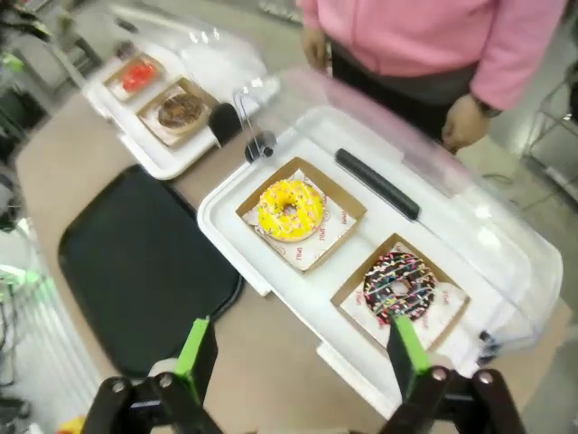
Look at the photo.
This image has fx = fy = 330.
What's the camera depth reading for the spot at (505, 105) (mm)? Return JSON. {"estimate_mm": 448}
What's the depth to the spot at (293, 117) (mm)? Return JSON. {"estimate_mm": 325}
Compute the depth of the spot at (128, 253) in camera coordinates. (Unit: mm) Return JSON. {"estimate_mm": 502}
how far behind the spot at (456, 128), depth-wise, is the spot at (30, 155) (mm)? Return JSON. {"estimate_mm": 112}
Report the depth value at the spot at (147, 294). (Unit: mm) Return JSON. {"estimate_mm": 470}
How far does the camera sit from the spot at (235, 412) (mm)? Return JSON. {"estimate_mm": 384}
